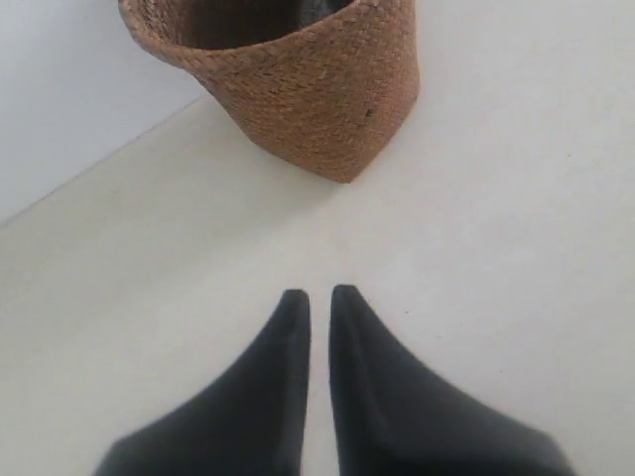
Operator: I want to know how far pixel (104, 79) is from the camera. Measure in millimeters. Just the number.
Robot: 573
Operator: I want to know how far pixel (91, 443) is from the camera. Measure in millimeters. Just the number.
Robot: 514
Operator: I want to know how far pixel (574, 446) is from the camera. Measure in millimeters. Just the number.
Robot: 412
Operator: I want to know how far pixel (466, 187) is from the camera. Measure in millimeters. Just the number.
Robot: 527
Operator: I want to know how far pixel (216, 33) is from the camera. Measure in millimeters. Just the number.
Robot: 544
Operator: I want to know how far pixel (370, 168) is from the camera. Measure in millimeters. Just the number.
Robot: 566
